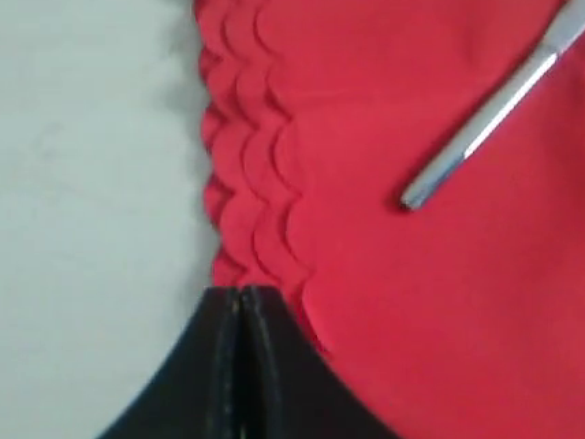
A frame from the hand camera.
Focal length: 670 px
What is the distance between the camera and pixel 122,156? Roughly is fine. 31 cm
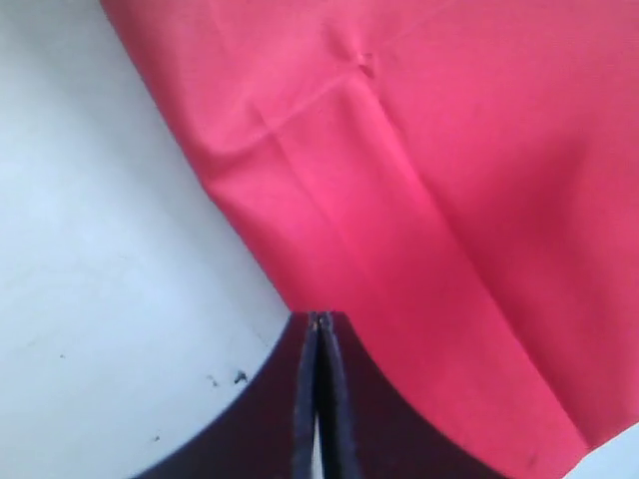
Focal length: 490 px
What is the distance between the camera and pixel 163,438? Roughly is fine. 25 cm
